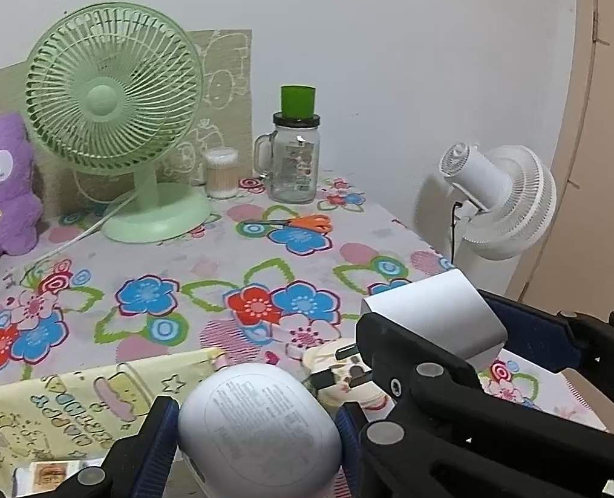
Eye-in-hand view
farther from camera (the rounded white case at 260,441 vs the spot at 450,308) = spot at 450,308
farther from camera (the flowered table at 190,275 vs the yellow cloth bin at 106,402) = flowered table
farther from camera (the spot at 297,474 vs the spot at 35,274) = spot at 35,274
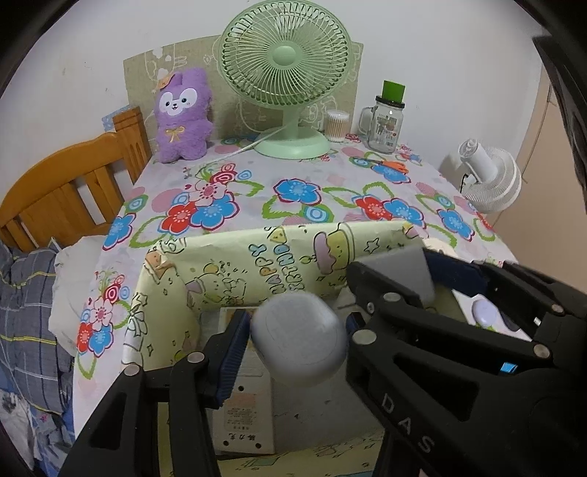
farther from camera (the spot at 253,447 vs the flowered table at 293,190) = flowered table at 293,190
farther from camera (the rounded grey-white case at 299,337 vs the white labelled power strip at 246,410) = white labelled power strip
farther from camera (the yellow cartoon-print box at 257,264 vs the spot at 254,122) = spot at 254,122
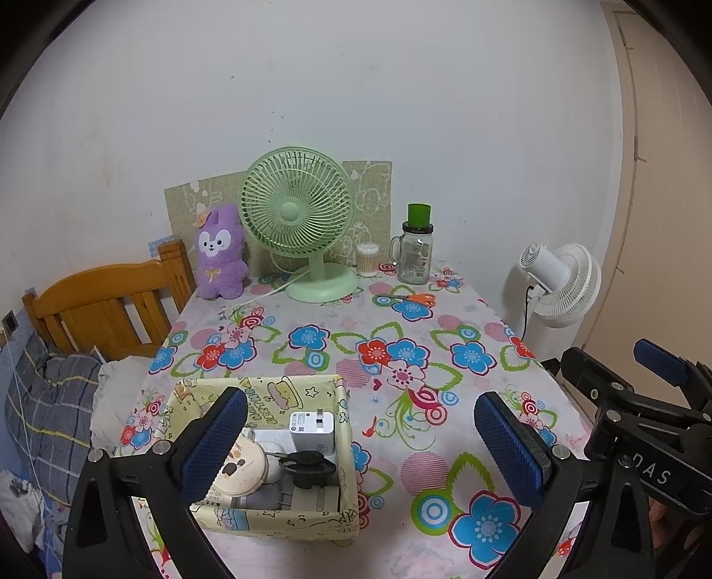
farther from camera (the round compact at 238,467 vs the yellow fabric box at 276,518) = round compact
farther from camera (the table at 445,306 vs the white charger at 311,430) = table
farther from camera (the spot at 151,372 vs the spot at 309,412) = spot at 151,372
